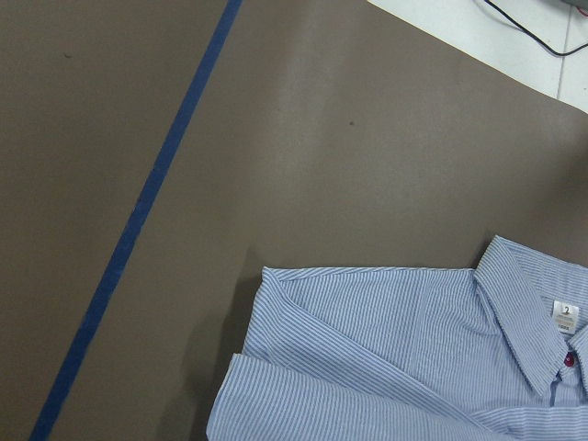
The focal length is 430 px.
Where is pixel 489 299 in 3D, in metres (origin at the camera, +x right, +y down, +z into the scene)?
(0.155, 0.061, 0.341)

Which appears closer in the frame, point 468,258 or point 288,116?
point 288,116

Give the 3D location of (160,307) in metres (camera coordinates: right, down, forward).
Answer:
(-0.087, 0.055, 0.276)

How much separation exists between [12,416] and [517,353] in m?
0.353

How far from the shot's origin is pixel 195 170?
0.986ft

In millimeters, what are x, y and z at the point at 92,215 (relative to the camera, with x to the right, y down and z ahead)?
(-130, -5, 276)

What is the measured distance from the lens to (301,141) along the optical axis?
329mm

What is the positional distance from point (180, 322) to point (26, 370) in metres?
0.090

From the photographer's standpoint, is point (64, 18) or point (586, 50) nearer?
point (64, 18)

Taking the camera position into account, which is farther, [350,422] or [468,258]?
[468,258]

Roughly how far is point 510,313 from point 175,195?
27.7 cm

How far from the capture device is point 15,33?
0.933 ft

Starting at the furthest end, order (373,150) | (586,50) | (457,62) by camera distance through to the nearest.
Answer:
(586,50) → (457,62) → (373,150)

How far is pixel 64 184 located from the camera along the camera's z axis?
27.5 cm

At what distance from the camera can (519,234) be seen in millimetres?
371

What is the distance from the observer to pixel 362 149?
34.3 cm

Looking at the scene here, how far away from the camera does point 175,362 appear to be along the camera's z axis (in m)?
0.272

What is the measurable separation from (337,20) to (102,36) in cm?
18.6

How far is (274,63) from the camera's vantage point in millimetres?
335

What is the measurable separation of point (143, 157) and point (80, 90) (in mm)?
62

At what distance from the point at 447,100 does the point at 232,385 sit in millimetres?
294

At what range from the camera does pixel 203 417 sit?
0.271 metres

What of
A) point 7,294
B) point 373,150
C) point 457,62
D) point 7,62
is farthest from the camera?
point 457,62
